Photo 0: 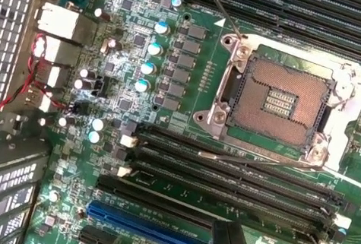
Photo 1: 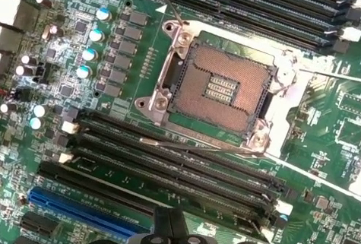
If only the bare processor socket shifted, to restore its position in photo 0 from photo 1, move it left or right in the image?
right
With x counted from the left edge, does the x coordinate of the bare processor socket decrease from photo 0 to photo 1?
yes
